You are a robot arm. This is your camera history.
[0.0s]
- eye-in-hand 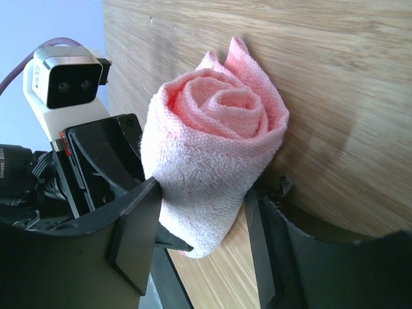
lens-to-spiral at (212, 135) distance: 10.8 cm
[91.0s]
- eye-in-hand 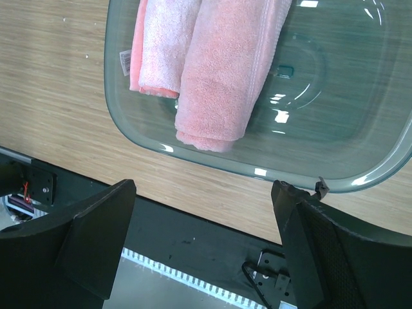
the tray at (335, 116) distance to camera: 32.2 cm
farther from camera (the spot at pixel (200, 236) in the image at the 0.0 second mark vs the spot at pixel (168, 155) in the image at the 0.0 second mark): The spot at pixel (200, 236) in the image at the 0.0 second mark
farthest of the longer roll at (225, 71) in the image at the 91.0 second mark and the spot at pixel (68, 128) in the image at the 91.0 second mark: The spot at pixel (68, 128) in the image at the 91.0 second mark
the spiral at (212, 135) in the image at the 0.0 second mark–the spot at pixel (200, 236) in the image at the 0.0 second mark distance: 7.6 cm
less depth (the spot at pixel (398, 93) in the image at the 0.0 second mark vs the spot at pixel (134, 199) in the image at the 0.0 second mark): The spot at pixel (398, 93) in the image at the 0.0 second mark
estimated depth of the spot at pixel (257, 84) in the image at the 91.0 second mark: 28.9 cm
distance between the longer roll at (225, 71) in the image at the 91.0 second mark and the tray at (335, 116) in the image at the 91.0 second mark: 15.8 cm
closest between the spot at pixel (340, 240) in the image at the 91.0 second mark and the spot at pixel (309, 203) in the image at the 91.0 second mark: The spot at pixel (340, 240) in the image at the 91.0 second mark
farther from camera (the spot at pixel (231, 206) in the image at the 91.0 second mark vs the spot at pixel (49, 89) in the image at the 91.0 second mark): The spot at pixel (49, 89) in the image at the 91.0 second mark
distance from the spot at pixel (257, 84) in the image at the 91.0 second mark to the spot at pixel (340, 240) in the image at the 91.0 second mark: 24.1 cm
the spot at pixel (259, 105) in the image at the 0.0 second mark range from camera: 12.0 cm
